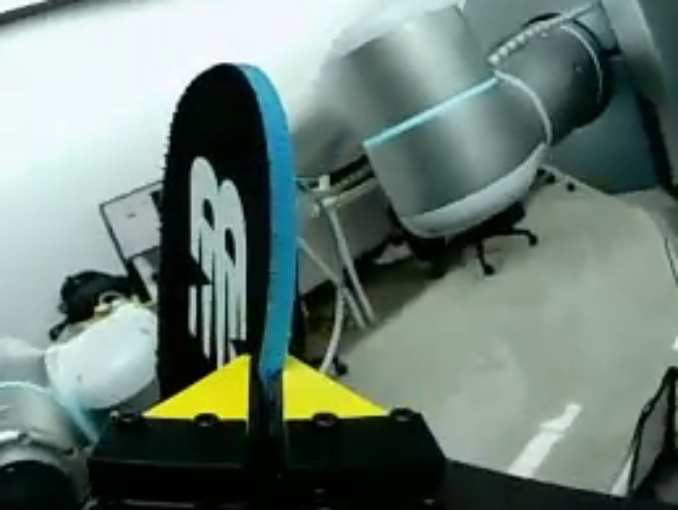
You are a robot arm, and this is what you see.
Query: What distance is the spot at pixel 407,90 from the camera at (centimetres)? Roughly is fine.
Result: ~38 centimetres
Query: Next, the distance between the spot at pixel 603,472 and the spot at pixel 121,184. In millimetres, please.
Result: ~2806 millimetres
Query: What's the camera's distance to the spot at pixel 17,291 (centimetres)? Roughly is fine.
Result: ~264 centimetres
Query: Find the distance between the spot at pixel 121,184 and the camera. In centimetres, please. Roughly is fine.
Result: ~303 centimetres
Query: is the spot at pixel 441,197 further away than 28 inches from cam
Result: No
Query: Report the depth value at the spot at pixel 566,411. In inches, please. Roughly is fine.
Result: ~74 inches
